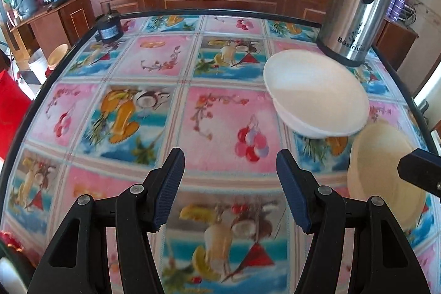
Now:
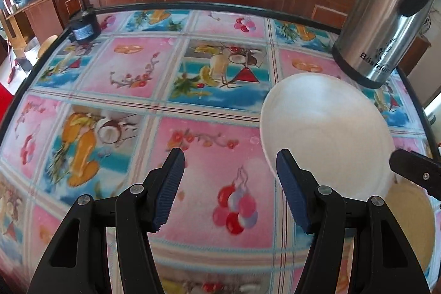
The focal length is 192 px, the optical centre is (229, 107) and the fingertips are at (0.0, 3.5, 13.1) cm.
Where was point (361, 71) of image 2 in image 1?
[341, 53]
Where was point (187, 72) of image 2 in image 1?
[204, 58]
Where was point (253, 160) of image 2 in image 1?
[261, 111]
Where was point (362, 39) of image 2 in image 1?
[339, 27]
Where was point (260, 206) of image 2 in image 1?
[270, 141]
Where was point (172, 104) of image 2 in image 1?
[196, 79]
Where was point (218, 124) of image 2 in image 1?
[233, 89]
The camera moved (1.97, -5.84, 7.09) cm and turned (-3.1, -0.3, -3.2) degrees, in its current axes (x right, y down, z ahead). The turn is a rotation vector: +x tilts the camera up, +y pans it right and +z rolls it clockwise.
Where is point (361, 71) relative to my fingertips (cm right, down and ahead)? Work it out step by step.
In image 1: (341, 53)
Lens distortion: too large to triangulate
Depth ≈ 25.4 cm
Right of the camera ≈ 21.4 cm
Down from the camera ≈ -5.9 cm
Offset = (right, down, depth) − fingertips = (21.4, -5.9, 25.4) − (0.0, 3.5, 13.1) = (21.4, -9.4, 12.3) cm
Between the fingers? no
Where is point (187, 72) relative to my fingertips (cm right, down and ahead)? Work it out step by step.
In image 1: (204, 58)
Lens distortion: too large to triangulate
Depth ≈ 24.5 cm
Right of the camera ≈ -5.5 cm
Down from the camera ≈ -4.7 cm
Offset = (right, down, depth) − fingertips = (-5.5, -4.7, 24.5) − (0.0, 3.5, 13.1) = (-5.5, -8.2, 11.4) cm
Between the fingers? no
